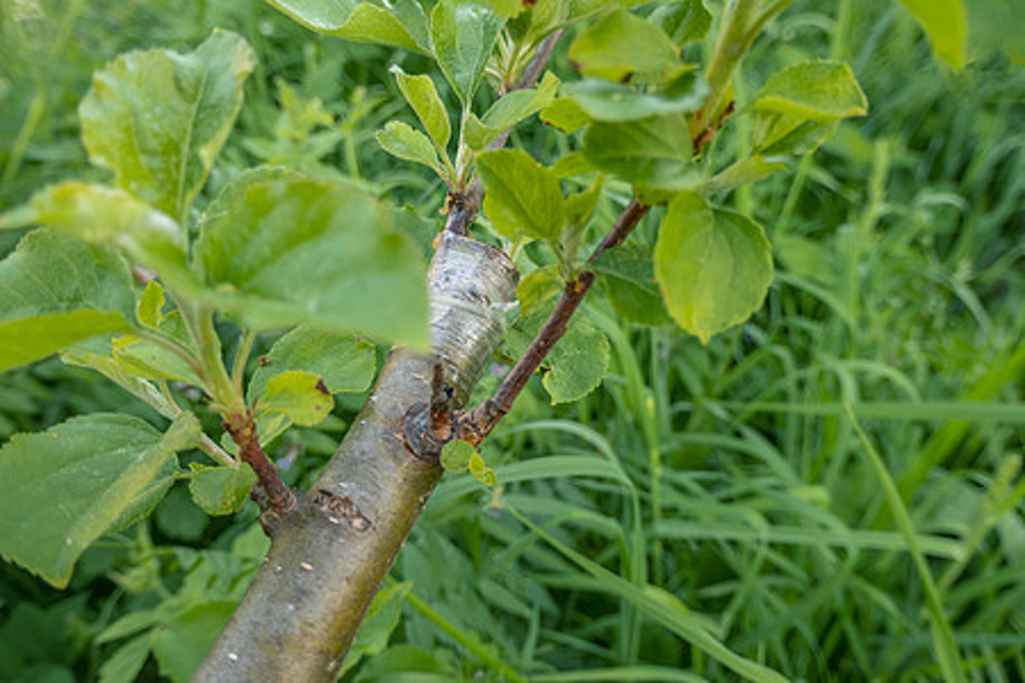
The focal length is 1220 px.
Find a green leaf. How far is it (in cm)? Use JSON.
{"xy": [313, 260], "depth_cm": 24.0}
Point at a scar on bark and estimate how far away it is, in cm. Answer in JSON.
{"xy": [429, 420], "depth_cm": 32.7}
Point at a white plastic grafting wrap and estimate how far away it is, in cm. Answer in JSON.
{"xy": [470, 308], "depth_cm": 34.9}
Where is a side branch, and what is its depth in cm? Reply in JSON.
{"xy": [545, 338], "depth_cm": 31.7}
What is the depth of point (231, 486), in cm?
30.5
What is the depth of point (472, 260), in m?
0.360
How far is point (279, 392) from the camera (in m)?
0.302
